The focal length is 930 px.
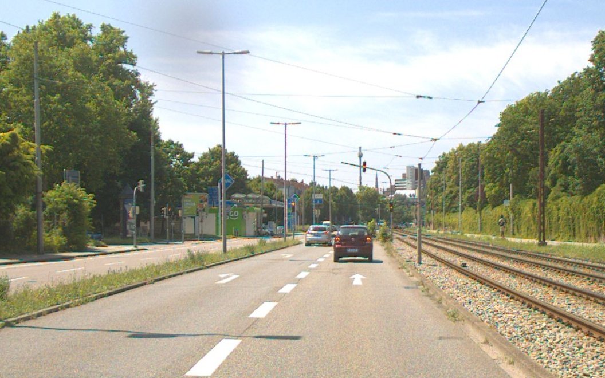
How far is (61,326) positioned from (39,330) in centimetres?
52

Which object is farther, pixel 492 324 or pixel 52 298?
pixel 52 298

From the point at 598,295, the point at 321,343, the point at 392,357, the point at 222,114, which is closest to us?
the point at 392,357

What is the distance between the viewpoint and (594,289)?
20035 mm

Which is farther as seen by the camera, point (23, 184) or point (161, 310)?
point (23, 184)

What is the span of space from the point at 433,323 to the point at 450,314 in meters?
1.63

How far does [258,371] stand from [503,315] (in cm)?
644

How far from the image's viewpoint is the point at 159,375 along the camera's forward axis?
8945 mm

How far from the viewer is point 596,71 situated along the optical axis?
60105mm

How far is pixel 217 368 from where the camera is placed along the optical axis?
9.60 meters

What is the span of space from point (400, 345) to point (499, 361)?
159cm

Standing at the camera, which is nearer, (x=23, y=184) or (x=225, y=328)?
(x=225, y=328)

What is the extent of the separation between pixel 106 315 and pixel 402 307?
517 cm

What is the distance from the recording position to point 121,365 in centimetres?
986

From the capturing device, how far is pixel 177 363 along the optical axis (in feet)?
32.2

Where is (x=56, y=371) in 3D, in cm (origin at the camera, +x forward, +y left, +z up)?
(935, 246, -175)

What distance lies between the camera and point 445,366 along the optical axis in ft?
31.4

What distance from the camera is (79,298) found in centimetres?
1750

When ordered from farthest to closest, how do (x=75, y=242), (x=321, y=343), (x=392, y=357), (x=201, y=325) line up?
1. (x=75, y=242)
2. (x=201, y=325)
3. (x=321, y=343)
4. (x=392, y=357)

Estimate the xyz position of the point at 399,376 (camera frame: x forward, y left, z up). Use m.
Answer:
(8.98, -0.95, -1.76)

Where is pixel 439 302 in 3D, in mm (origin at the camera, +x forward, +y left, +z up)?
(17770, -2654, -2093)

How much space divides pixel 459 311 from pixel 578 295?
4.29 meters

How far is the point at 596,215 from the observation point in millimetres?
55974
